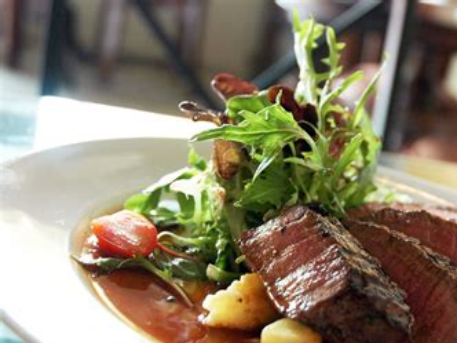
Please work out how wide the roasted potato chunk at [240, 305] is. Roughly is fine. 3 cm
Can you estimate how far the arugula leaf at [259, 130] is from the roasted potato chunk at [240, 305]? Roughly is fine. 8 cm
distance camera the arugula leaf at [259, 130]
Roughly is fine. 51 cm
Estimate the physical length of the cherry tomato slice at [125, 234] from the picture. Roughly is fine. 3 cm
